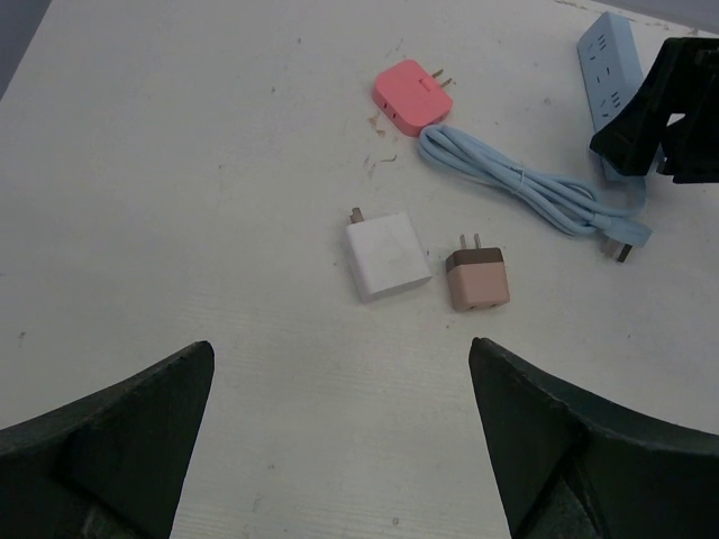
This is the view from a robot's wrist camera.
Tell me: right or left, which way does the small brown adapter at (x=476, y=279) have to move to be centred across the width of the photo?

left

To get to the flat pink plug, does the white square adapter at (x=385, y=257) need to travel up or down in the frame?

up

is a 10 centimetres opening between the fingers wide enough for the white square adapter at (x=385, y=257)? Write 1 for yes and 0 for no.

1

In the image, should the small brown adapter at (x=476, y=279) move up or down to reach the flat pink plug?

up

